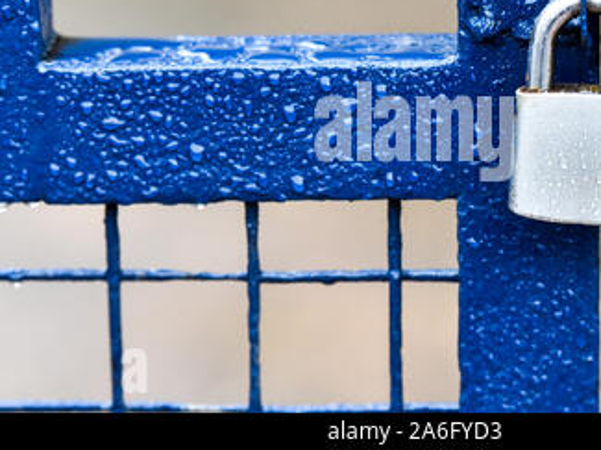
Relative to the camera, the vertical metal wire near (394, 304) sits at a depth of 68.2 cm.
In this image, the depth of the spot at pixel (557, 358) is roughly 67.8 cm.
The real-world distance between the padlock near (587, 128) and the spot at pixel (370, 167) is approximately 9.6 cm.
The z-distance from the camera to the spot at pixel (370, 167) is 67.4 cm.
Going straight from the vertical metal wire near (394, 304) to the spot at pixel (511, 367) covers 4.9 cm.
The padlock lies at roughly 61.4 cm from the camera.
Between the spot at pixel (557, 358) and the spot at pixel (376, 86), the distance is 12.0 cm.
